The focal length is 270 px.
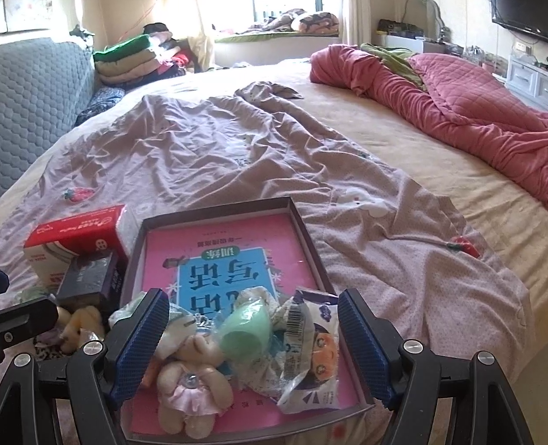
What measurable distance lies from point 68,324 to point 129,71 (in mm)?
1910

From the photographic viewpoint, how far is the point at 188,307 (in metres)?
0.29

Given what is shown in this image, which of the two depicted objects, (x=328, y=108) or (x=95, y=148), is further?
(x=328, y=108)

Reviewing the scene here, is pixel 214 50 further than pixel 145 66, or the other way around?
pixel 214 50

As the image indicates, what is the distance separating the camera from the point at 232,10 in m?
2.69

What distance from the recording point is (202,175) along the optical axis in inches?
20.68

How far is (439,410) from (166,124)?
0.87 meters

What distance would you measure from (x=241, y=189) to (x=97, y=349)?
40.0 cm

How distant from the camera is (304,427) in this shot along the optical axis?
7.42 inches

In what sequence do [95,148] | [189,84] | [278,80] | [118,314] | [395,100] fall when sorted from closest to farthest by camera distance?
[118,314] → [95,148] → [395,100] → [278,80] → [189,84]

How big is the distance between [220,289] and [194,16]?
2.70 meters

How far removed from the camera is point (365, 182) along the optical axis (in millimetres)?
471

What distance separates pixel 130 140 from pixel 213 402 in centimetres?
70.3

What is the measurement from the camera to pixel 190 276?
329 mm

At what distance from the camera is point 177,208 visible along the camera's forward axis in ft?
1.40

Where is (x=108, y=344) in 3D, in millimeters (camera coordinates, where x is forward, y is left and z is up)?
(72, 54, -41)

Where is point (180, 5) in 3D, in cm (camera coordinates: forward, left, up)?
(186.9, 84.5, 207.0)

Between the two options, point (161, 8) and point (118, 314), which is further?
point (161, 8)

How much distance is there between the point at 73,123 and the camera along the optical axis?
109.0cm

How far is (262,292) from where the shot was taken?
27.6 centimetres

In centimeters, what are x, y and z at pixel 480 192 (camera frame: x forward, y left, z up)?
(44.0, -42.6, 6.0)

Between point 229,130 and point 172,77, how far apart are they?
56.17 inches

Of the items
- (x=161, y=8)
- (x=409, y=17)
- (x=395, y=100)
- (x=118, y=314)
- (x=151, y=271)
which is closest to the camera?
(x=118, y=314)
